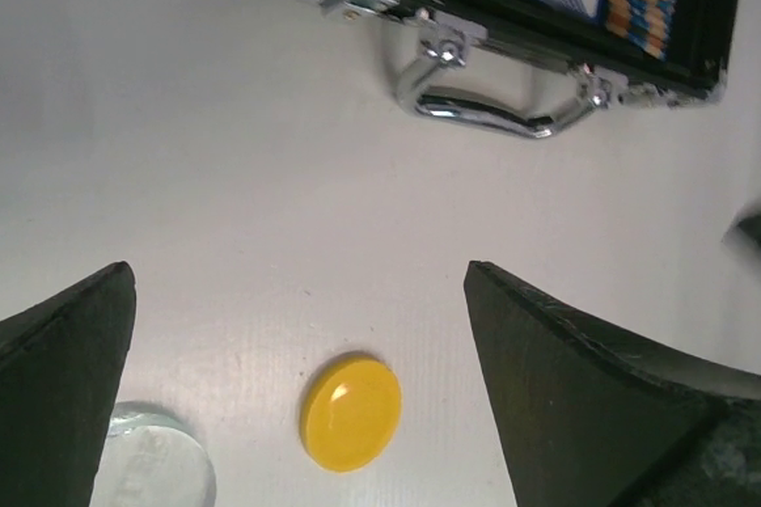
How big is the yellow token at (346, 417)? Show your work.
Physical size ~ 4.9 cm
Endpoints: (315, 460), (385, 366)
Size in pixels = sqrt((385 - 315)**2 + (460 - 366)**2) = 117 px
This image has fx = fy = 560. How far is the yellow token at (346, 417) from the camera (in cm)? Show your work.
Depth = focal length * physical size / size in pixels = 560 * 4.9 / 117 = 23.5 cm
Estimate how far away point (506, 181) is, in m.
0.278
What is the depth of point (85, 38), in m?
0.174
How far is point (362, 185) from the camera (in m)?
0.234
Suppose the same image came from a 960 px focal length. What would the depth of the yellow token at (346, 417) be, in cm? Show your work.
Depth = focal length * physical size / size in pixels = 960 * 4.9 / 117 = 40.2 cm
